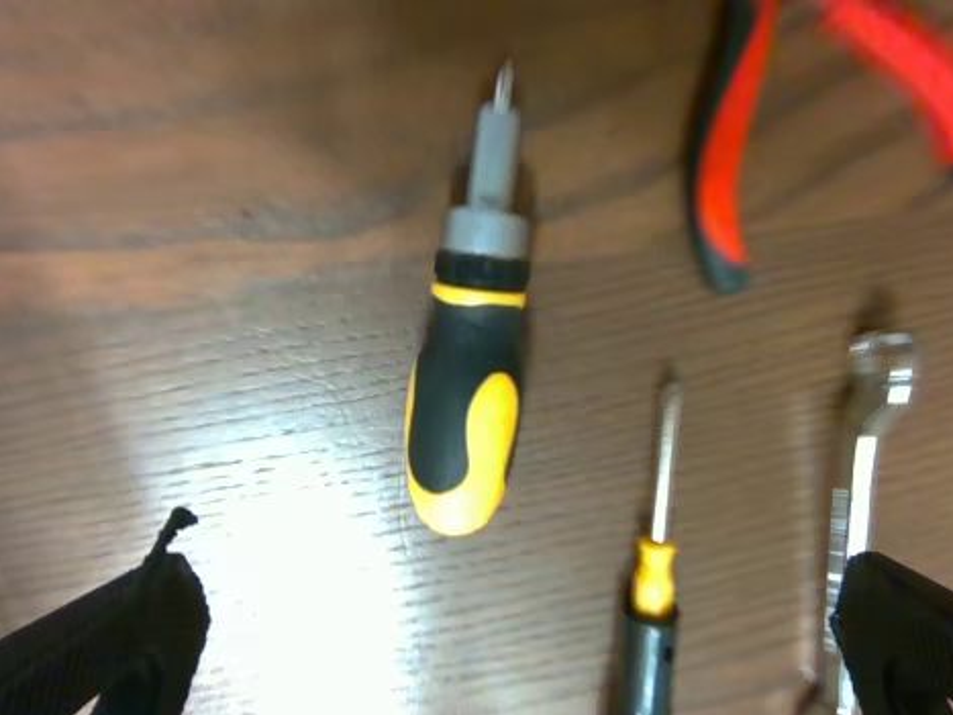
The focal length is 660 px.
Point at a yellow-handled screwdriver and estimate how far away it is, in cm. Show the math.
Position in the image: (464, 395)
Endpoints: (445, 534), (511, 67)
Apparent size = √((511 - 445)² + (534 - 67)²) = 472 px
True size ≈ 12.3 cm
Distance from the camera = focal length × true size / apparent size = 660 × 12.3 / 472 = 17.2 cm
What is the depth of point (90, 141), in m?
0.16
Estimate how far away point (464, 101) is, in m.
0.17
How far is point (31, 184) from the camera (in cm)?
16.5
